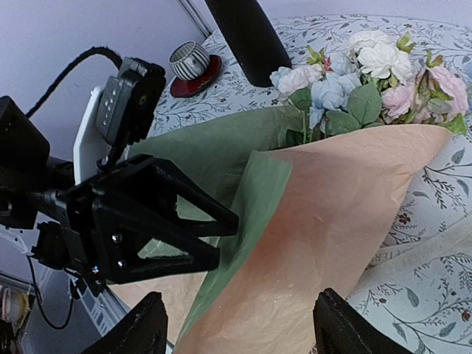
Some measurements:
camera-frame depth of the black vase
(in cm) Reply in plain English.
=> I'd say 39.5 cm.
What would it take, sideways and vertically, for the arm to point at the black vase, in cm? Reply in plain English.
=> Move 3.3 cm to the right and 12.2 cm up to align with the black vase.
